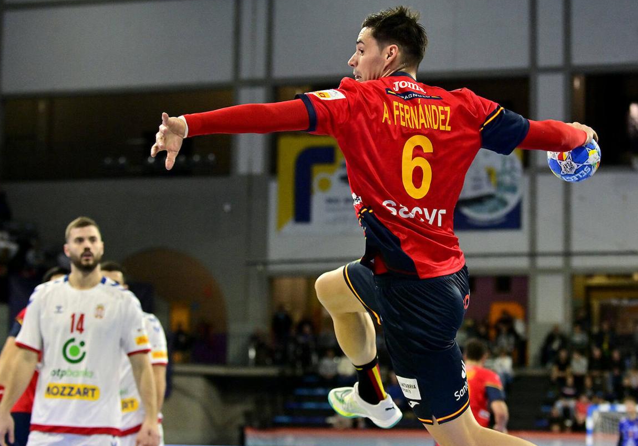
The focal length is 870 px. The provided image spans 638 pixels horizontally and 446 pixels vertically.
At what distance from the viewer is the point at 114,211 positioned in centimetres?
2358

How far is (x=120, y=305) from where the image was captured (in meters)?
6.33

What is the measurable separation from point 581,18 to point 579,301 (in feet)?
22.5

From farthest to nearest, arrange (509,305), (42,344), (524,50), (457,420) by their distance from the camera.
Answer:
(509,305) → (524,50) → (42,344) → (457,420)

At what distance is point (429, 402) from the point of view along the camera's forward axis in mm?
3491

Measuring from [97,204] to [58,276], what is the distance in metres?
16.4

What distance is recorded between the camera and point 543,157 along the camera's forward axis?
68.4 ft

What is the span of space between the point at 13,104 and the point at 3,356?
805 inches

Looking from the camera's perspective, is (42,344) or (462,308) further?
(42,344)

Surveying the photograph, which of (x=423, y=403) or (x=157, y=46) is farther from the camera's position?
(x=157, y=46)

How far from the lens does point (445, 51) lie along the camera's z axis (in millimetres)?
21581

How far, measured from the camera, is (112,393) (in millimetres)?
6187

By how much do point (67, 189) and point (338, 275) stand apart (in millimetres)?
21082

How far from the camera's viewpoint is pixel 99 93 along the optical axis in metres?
24.0

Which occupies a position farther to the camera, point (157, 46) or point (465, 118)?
point (157, 46)

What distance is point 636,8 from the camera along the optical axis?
20636 mm

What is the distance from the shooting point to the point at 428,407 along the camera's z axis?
11.5 ft

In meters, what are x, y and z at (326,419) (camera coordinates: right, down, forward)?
(0.17, 4.19, 18.50)

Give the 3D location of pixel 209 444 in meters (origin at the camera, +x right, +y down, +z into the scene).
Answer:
(-2.42, 4.88, 19.15)

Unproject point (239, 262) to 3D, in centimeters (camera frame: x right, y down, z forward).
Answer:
(-208, 104, 2265)

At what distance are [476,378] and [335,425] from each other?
32.9 ft

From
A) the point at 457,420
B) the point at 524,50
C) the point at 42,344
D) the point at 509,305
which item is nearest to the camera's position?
the point at 457,420

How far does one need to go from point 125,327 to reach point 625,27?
17634 millimetres
